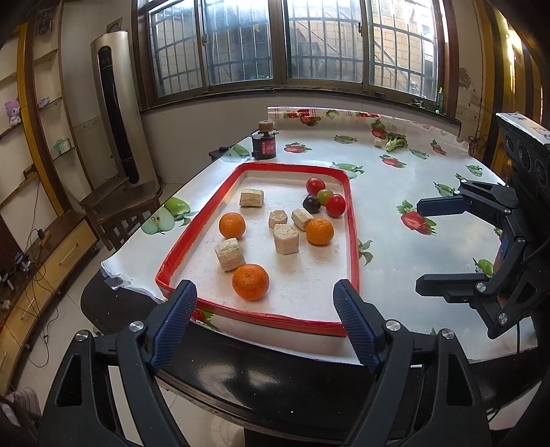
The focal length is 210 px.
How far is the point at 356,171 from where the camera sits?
0.428 metres

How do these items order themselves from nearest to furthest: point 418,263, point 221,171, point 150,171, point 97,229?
point 418,263, point 221,171, point 97,229, point 150,171

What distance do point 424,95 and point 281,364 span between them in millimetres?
1905

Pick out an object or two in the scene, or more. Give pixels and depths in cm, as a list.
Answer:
- dark plum [311,204]: 30.4 cm
- tower fan [117,113]: 126.4 cm
- cork lid [266,125]: 45.2 cm
- red-rimmed tray [354,248]: 22.3 cm

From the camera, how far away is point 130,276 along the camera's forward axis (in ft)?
0.744

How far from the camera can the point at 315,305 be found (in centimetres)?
19.8

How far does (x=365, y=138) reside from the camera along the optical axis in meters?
0.633

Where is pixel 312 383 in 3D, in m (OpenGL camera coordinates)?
(0.040, -0.128, -0.134)

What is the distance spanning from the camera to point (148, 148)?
1865 millimetres

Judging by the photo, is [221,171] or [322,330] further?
[221,171]

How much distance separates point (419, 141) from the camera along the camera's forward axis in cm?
59.6

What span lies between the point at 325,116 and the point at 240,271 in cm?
62.2

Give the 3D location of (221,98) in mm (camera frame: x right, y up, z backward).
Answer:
(-328, 991, -1413)

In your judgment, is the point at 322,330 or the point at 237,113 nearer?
the point at 322,330

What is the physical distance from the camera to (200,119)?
5.144 ft

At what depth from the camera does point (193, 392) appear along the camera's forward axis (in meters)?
0.133

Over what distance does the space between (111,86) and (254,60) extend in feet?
3.960

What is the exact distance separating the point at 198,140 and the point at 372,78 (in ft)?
4.994
